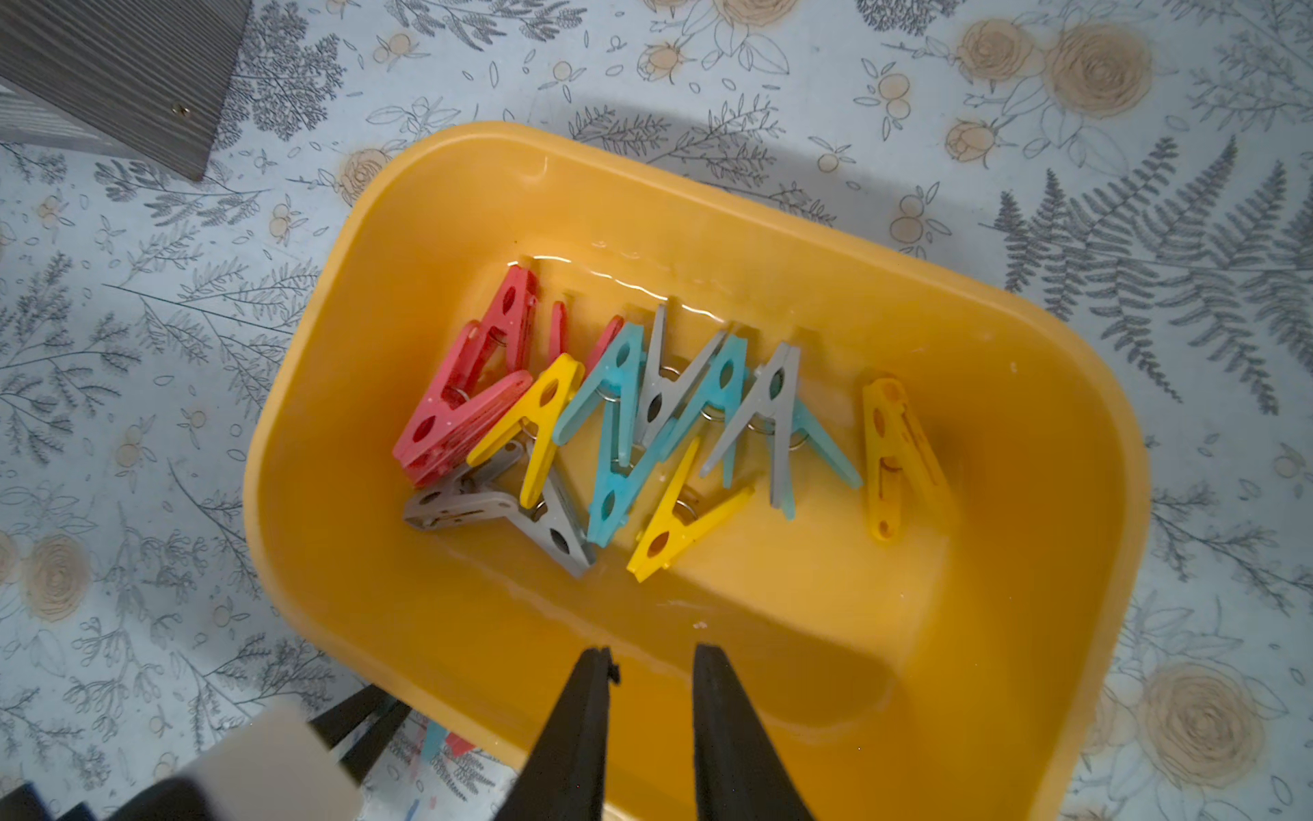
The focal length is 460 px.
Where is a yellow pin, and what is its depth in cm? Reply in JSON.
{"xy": [900, 457], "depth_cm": 16.7}
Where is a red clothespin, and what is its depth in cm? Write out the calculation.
Position in the image: (453, 417)
Edges: (405, 471), (532, 312)
Size in pixels = sqrt((532 - 405)**2 + (471 - 312)**2) = 203 px
Physical size ~ 8.0 cm
Depth = focal length * physical size / size in pixels = 460 * 8.0 / 203 = 18.1 cm
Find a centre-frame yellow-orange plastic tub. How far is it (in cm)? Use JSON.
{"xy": [918, 657], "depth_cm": 17.2}
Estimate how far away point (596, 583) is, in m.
0.19
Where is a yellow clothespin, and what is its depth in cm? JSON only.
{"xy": [667, 537], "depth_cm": 18.4}
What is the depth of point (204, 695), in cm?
21.4
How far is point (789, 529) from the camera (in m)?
0.19
